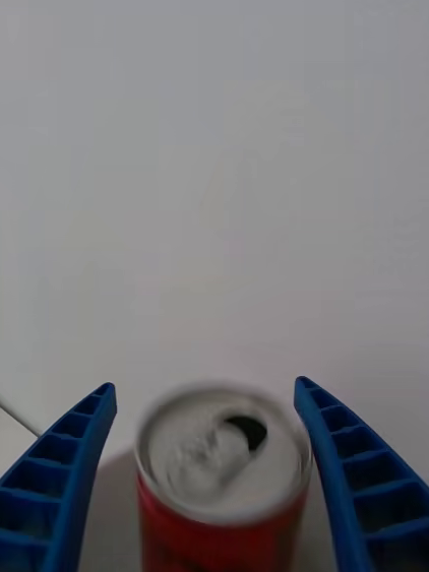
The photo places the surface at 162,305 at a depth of 0.27 metres.
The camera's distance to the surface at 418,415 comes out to 0.20 metres.
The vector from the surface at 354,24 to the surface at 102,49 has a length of 0.13 metres.
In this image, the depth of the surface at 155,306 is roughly 0.28 metres.
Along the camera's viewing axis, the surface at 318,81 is 0.16 metres out.
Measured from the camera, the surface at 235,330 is 0.24 metres away.
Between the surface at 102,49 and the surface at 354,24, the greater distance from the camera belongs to the surface at 102,49.
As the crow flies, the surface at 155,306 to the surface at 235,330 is 0.06 metres.
